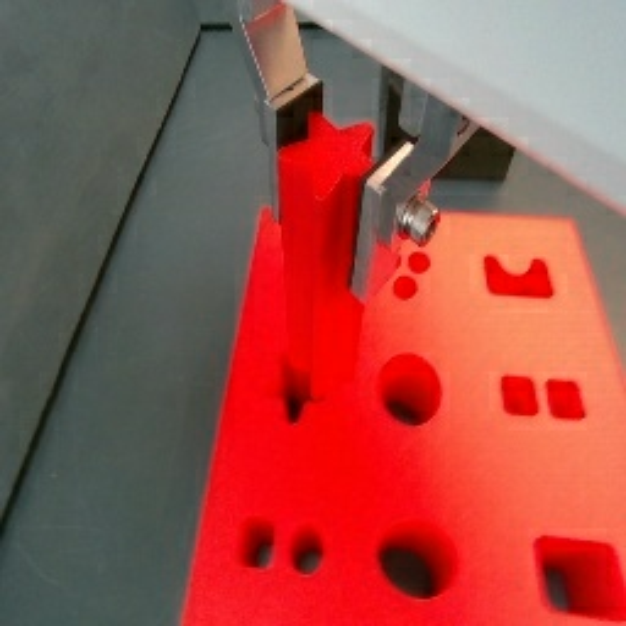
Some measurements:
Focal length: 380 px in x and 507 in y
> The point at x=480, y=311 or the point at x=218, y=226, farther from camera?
My answer is the point at x=218, y=226.
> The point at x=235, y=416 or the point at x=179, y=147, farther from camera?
My answer is the point at x=179, y=147.
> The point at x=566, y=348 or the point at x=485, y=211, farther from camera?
My answer is the point at x=485, y=211.
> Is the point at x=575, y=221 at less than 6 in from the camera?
No
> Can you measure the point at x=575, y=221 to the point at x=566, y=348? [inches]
That's roughly 6.3 in.
